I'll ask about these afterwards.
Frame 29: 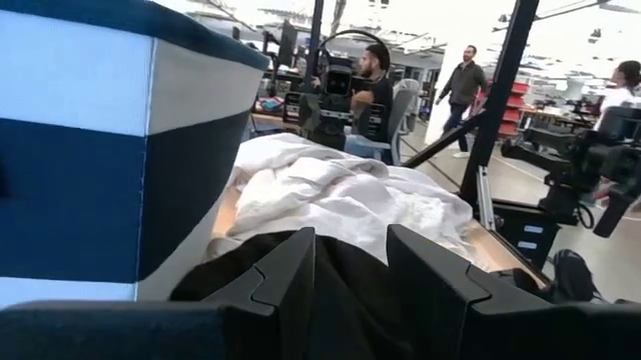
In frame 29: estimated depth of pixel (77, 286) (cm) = 14
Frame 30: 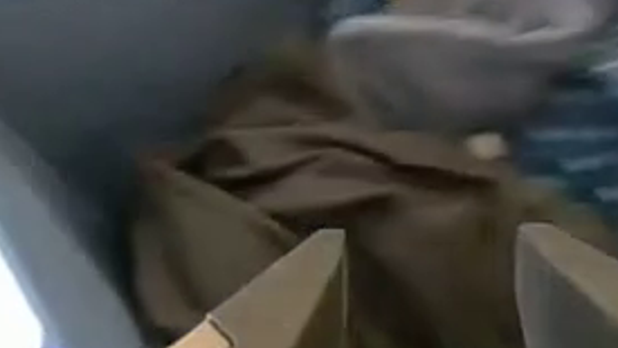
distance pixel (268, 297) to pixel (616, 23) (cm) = 23
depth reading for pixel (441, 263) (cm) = 22
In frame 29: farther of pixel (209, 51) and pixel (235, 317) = pixel (209, 51)
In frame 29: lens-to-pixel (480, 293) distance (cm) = 6
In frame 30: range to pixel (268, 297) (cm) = 8
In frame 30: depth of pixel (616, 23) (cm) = 26
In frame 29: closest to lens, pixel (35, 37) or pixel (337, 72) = pixel (35, 37)
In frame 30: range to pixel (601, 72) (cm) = 26
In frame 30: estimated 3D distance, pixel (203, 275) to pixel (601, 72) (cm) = 16
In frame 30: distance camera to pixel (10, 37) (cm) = 25
